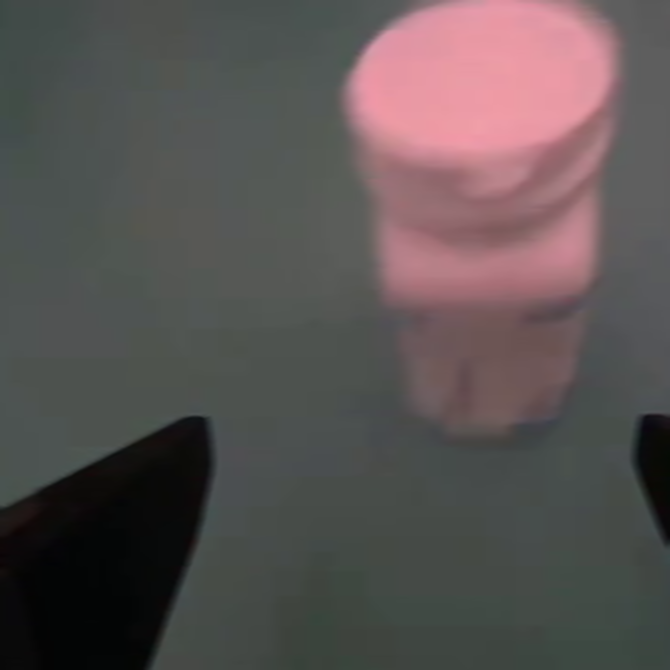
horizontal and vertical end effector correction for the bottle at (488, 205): Right: 7 mm and up: 43 mm
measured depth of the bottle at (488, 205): 90 mm
